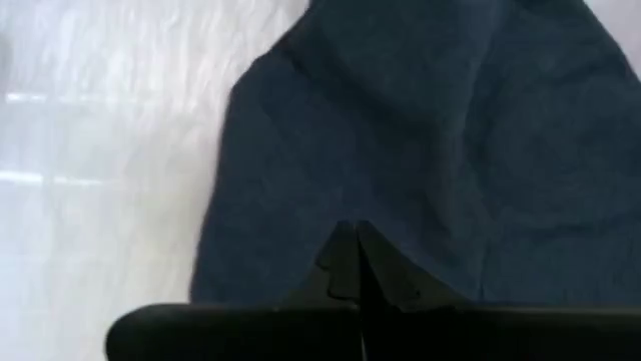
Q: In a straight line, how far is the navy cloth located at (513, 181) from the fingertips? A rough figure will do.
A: 0.16 m.
